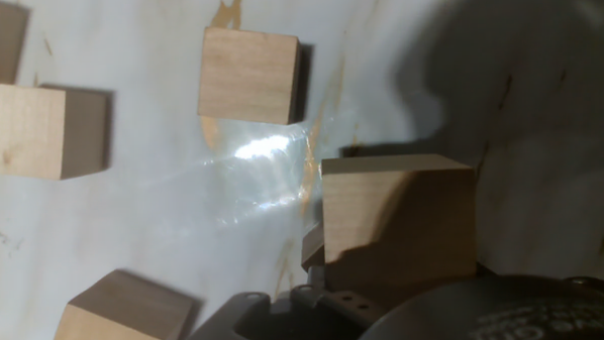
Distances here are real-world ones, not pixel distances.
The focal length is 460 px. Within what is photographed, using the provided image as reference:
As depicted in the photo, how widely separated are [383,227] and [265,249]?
156mm

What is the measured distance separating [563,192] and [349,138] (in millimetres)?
142

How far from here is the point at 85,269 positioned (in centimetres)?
31.5

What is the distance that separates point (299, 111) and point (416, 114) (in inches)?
2.98

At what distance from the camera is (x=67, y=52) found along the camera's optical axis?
302 mm

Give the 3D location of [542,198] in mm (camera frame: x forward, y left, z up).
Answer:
(293, -156, -18)

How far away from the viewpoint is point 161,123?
30.3 cm

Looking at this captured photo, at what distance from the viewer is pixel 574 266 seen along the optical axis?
29.6 centimetres

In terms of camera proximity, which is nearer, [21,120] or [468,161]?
[21,120]

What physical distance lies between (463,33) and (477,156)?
7.9 cm

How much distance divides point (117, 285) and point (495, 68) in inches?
10.90

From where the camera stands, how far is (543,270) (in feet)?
0.97

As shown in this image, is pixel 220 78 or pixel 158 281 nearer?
pixel 220 78

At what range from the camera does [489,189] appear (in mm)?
294

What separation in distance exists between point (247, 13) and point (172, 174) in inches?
4.55

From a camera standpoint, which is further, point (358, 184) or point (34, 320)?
point (34, 320)

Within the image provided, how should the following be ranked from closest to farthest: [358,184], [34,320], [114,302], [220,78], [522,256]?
[358,184], [220,78], [114,302], [522,256], [34,320]

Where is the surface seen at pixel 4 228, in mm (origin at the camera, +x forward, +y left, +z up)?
(315, 201, -40)

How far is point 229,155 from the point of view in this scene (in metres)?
0.30

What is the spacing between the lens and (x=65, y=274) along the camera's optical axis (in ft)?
1.04

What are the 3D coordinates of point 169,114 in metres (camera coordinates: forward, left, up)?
(0.302, 0.087, 0.036)

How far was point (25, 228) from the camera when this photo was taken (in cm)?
31.4

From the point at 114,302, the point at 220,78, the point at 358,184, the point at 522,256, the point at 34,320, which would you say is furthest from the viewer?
the point at 34,320
